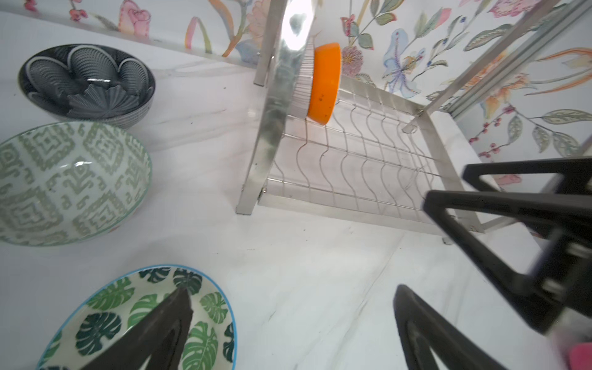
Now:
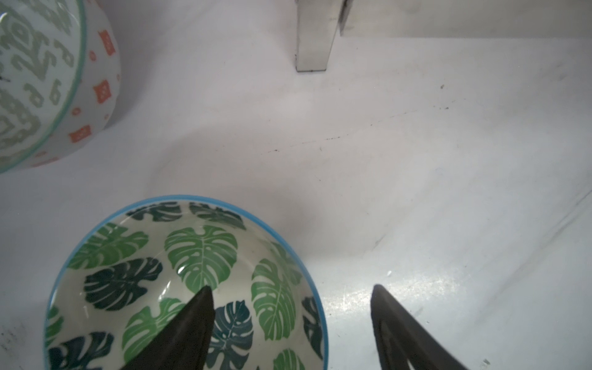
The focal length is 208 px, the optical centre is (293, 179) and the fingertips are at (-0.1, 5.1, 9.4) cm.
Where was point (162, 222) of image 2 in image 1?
[150, 282]
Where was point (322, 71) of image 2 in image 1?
[249, 215]
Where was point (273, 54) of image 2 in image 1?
[225, 203]
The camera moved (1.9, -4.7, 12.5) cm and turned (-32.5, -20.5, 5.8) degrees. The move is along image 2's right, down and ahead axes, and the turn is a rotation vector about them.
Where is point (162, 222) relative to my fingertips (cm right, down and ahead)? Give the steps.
Match in image 1: (150, 282)
Lens distortion: small
Without the rotation = (150, 282) rotated by (32.5, 20.5, -5.8) degrees = (253, 158)
Shift in x = 253 − 162 = 91 px
Pixels from centre = 253 − 293 = -40 px
Depth = (focal length × move right − pixels from centre × move ahead) / shift = (208 × 1.9 − (-40) × 12.5) / 91 = (395.2 − (-500)) / 91 = 895.2 / 91 = 9.8 cm
Right of the camera = (x − centre x) × depth / focal length = (162 − 293) × 9.8 / 208 = -6.2 cm
Down from the camera = (y − centre y) × depth / focal length = (222 − 179) × 9.8 / 208 = 2.0 cm
Offset = (right, down, depth) − fingertips = (-6.2, 2.0, 9.8) − (-0.1, 5.1, 9.4) = (-6.1, -3.1, 0.4) cm
If I closed now, would that point be between the fingertips? no
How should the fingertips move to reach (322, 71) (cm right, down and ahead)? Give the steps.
Match in image 1: (249, 215)
Lens distortion: small, but non-square pixels can throw off triangulation
Depth by eye ≈ 13.9 cm
Right of the camera ≈ 2.0 cm
Down from the camera ≈ -6.8 cm
Offset = (right, down, depth) − fingertips = (2.0, -6.8, 13.9) − (-0.1, 5.1, 9.4) = (2.1, -11.9, 4.5) cm
If I closed now, would that point be between the fingertips? no
